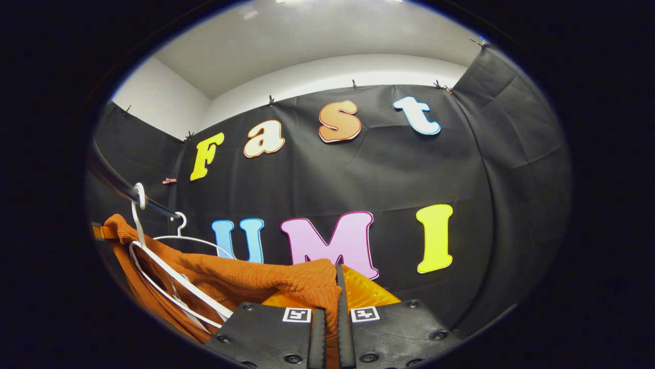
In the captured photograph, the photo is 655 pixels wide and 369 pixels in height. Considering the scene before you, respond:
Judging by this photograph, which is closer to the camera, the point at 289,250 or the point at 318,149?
the point at 289,250

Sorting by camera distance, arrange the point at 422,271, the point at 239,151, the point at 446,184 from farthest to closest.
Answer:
the point at 239,151 → the point at 446,184 → the point at 422,271

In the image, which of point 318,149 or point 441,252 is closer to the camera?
point 441,252

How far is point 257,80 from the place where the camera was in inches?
59.71

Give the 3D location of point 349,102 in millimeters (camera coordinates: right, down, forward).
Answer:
(105, -497, 709)

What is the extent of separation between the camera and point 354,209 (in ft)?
1.795

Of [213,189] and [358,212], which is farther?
[213,189]

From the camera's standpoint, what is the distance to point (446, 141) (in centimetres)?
55.9

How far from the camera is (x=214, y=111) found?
1.452 m

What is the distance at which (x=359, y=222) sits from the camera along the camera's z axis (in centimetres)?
52.7

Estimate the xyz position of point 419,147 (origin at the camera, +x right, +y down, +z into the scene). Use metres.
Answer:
(0.373, -0.196, 0.579)

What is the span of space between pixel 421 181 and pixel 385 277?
0.409 m

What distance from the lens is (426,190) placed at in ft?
1.686

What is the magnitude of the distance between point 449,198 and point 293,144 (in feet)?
2.255

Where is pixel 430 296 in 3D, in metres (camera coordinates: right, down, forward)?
(0.394, 0.474, 0.398)

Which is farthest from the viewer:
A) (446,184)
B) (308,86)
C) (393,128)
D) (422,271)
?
(308,86)

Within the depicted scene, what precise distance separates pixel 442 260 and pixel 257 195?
0.797m

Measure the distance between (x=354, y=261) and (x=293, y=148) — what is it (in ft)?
1.838

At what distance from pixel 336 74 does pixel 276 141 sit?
1.271 m

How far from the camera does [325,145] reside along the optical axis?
662 millimetres

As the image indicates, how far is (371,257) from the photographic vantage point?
1.597 ft

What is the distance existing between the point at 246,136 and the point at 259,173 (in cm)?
28.9

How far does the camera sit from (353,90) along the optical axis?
0.741 m
